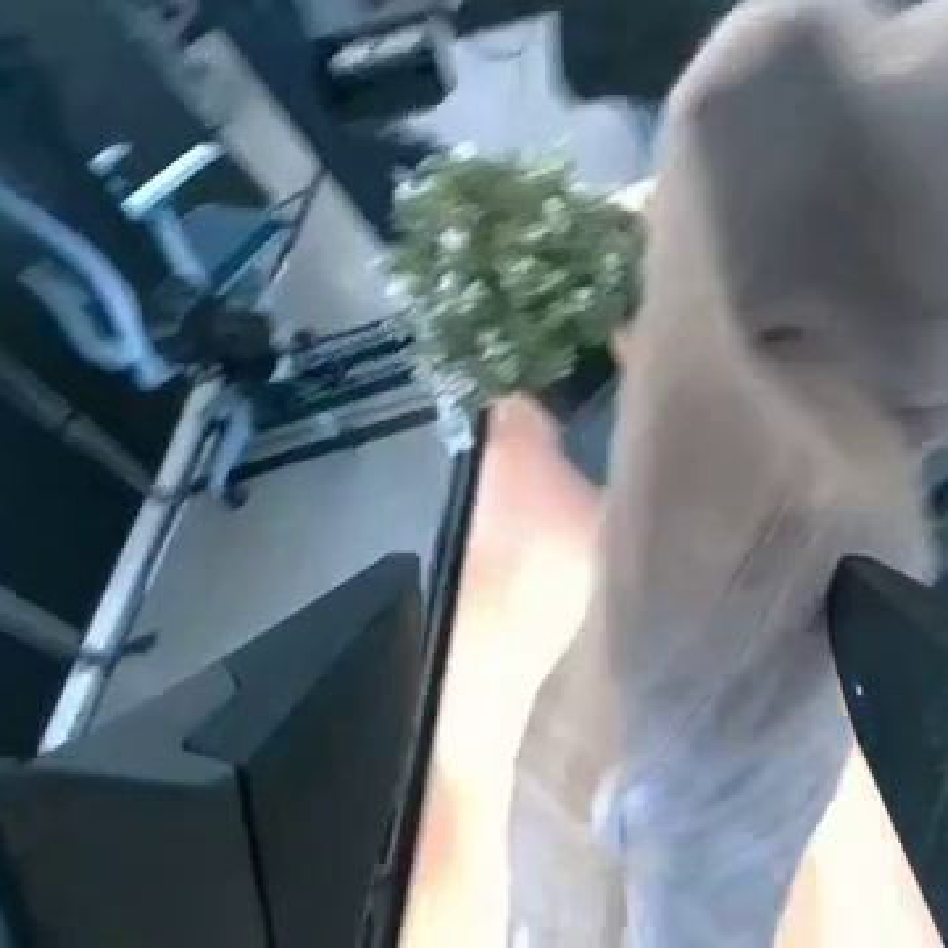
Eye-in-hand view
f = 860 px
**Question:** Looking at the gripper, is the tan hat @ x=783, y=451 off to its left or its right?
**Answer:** Right

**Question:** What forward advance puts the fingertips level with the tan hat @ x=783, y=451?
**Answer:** 0.9 cm

